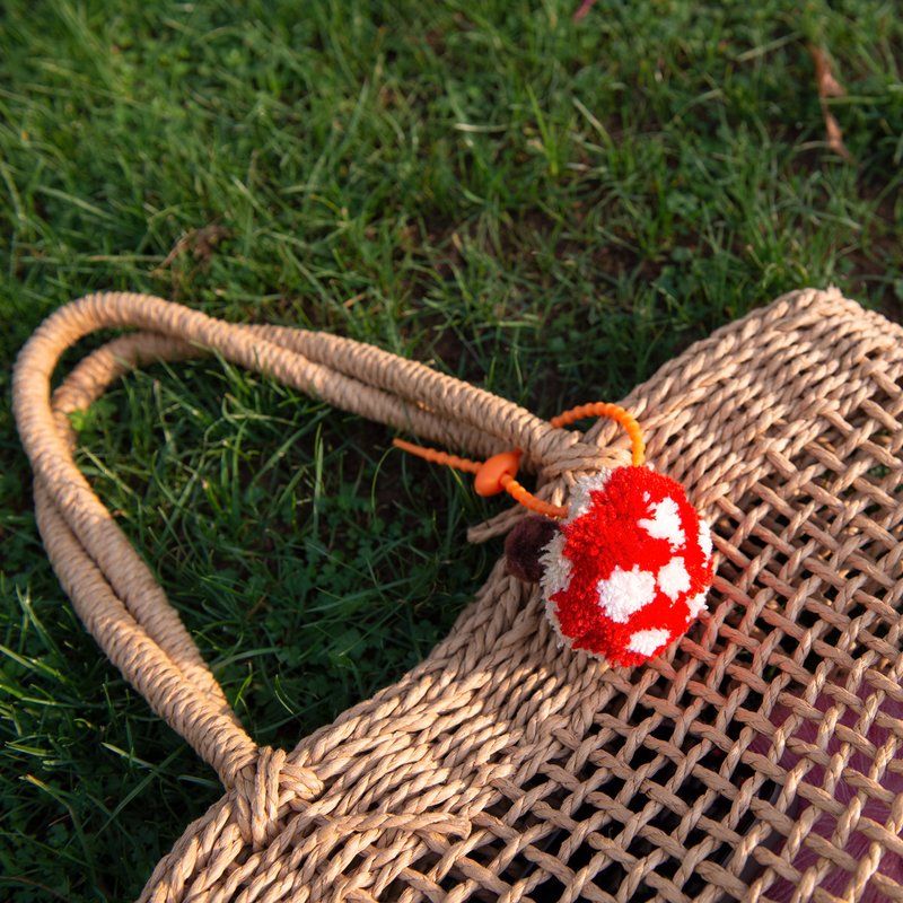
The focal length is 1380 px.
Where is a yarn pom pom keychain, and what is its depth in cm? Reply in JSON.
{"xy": [606, 549], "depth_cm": 38.3}
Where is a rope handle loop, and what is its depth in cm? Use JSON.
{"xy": [112, 554], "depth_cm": 46.1}
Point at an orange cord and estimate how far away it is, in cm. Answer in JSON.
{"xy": [509, 461], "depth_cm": 45.0}
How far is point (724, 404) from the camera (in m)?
0.42
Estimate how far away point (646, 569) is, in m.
0.38
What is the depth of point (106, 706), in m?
0.46
